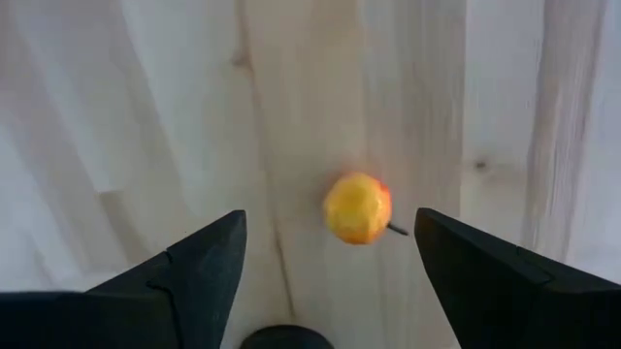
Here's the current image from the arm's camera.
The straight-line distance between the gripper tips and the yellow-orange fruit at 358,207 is 3.3 cm.
